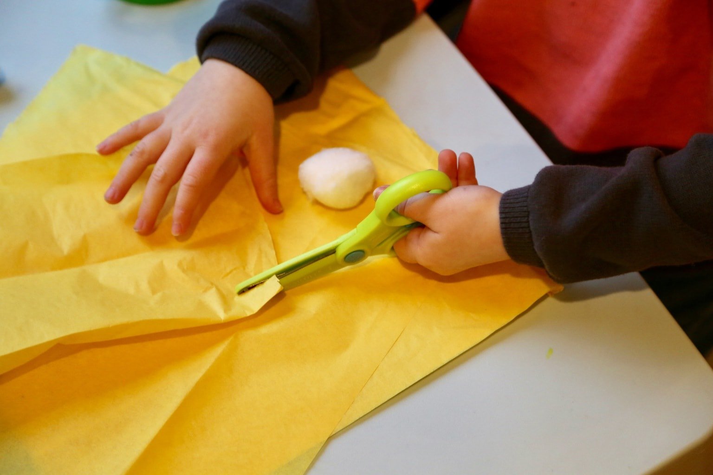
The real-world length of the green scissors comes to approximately 12.5 centimetres.
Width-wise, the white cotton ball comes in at 4.3 centimetres.
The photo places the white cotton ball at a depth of 37.5 centimetres.
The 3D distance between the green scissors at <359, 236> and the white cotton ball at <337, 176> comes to 4.2 centimetres.
